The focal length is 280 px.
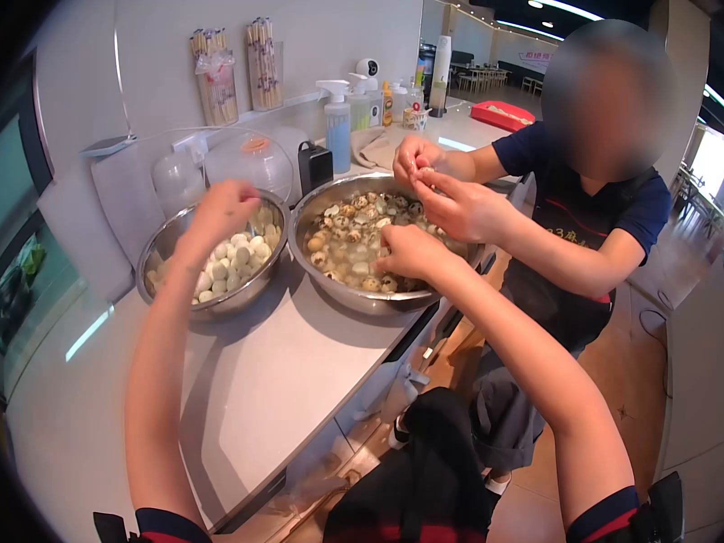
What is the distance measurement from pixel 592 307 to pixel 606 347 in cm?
102.2

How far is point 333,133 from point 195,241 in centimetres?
46.9

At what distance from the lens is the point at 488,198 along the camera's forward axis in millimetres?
296

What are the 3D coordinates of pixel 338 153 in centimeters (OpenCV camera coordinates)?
(-6.1, -28.5, 63.3)

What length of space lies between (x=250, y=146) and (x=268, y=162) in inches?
2.38

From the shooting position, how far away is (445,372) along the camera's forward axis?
3.730ft

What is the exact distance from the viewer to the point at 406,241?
32.1 cm

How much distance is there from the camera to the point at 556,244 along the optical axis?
1.053ft

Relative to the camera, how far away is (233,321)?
38.6 cm

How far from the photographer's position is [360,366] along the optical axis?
341 millimetres

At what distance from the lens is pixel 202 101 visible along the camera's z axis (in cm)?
45.6

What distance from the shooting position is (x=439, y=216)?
328 mm

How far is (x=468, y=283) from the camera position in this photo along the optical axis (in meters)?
0.26

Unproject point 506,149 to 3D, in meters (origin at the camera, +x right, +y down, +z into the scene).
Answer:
(0.343, -0.298, 0.560)

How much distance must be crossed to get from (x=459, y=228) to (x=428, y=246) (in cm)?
5.4

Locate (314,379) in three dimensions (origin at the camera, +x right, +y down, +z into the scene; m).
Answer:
(-0.062, 0.136, 0.330)
